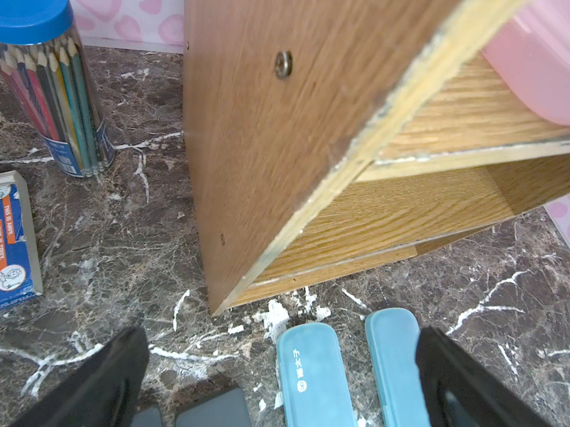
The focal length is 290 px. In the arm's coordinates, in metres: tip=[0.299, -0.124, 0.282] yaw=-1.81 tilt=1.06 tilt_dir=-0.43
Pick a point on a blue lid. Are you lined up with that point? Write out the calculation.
Blue lid: at (12, 3)
Where the gripper would land if lowered vertically: (199, 363)
Gap right in the image ≈ -0.183 m
Gap up in the image ≈ 0.205 m
Image right, in the arm's axes = (cos(yaw), sin(yaw)) = (cos(-1.81), sin(-1.81)) = (-0.237, -0.972)
Image up, in the arm's axes = (-sin(yaw), cos(yaw)) = (0.972, -0.237)
Move = gap right × image right + gap up × image up = -0.183 × (-0.237, -0.972) + 0.205 × (0.972, -0.237) = (0.243, 0.129) m
New position = tip + move = (0.299, -0.124) + (0.243, 0.129) = (0.542, 0.005) m
Length of the move = √(0.243² + 0.129²) = 0.275 m
Lined up (within 0.02 m)? 0.275 ≥ 0.02, so no
